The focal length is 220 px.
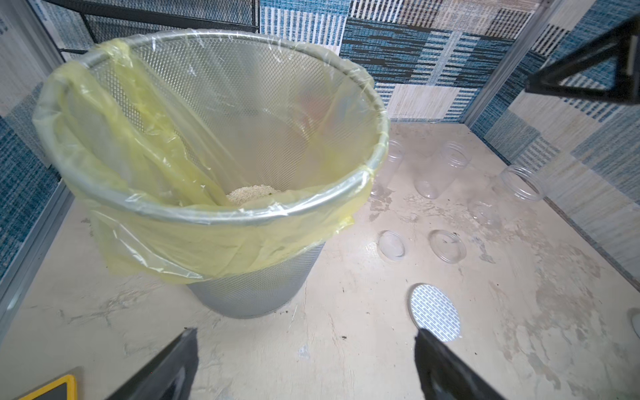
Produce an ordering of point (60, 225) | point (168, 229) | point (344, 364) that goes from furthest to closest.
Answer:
point (60, 225) > point (344, 364) > point (168, 229)

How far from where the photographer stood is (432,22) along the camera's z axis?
0.601m

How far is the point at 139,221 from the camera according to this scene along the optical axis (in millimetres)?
119

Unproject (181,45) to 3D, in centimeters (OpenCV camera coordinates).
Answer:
(-13.6, -14.9, 23.9)

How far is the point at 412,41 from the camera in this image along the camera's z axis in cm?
62.7

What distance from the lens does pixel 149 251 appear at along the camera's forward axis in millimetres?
141

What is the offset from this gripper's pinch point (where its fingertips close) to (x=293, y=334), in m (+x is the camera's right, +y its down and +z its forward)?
(-0.024, 0.141, 0.231)

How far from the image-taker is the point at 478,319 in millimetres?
383

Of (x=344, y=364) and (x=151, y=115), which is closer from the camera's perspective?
(x=151, y=115)

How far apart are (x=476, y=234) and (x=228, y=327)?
51.9 cm

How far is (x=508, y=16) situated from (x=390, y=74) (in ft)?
1.115

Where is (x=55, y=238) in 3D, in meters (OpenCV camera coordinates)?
(-0.409, 0.068, 0.360)

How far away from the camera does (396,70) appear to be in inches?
26.90

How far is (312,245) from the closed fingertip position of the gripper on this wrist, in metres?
0.070

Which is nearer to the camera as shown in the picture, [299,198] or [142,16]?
[299,198]

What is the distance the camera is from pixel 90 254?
1.158 ft

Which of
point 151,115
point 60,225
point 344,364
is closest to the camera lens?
point 151,115

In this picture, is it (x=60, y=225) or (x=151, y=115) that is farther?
(x=60, y=225)

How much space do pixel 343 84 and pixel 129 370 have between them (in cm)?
41.6

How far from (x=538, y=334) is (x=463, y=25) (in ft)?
2.326

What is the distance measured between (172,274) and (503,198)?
715 millimetres

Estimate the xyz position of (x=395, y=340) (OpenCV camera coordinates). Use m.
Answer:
(0.132, 0.210, 0.343)

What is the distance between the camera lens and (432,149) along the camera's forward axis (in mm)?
637

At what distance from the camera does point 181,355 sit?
0.081 m

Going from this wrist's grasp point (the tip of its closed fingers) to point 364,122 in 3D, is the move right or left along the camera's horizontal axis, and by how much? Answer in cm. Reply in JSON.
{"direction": "right", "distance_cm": 5.3}

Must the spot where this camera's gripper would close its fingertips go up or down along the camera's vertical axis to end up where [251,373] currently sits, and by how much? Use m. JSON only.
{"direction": "down", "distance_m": 0.171}

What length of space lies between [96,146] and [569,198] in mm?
972
